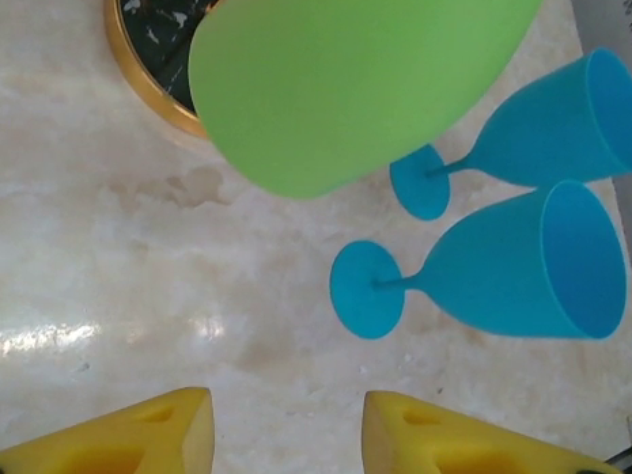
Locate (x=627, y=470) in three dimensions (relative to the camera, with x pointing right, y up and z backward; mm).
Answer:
(330, -248, -592)

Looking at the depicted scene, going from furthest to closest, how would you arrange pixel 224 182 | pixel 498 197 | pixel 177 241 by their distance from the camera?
1. pixel 498 197
2. pixel 224 182
3. pixel 177 241

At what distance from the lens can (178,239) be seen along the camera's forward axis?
325 millimetres

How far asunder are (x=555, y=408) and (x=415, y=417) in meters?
0.518

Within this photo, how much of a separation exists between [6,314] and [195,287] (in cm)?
10.5

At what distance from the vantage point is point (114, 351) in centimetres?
29.0

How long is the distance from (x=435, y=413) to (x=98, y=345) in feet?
0.809

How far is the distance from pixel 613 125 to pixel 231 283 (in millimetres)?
285

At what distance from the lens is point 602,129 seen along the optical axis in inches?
15.11

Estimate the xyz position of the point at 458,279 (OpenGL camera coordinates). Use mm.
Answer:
(79, -23, -305)

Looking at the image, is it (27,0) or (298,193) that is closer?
(298,193)

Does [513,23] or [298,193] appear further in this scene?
[298,193]

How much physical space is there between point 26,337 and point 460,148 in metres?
0.404

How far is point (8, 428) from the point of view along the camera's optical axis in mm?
253

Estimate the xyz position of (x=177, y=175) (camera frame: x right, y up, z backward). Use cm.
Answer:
(-8.7, 3.9, -33.2)

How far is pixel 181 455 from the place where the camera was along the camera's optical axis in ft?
0.225

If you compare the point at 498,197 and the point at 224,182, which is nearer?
the point at 224,182

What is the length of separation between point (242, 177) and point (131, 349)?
0.440 feet

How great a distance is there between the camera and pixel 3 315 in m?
0.259

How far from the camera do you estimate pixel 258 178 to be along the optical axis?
0.187 m

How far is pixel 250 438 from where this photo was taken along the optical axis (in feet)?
1.084

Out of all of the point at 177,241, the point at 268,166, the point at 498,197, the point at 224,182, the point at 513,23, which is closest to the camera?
the point at 513,23

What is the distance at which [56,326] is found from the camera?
0.273 metres
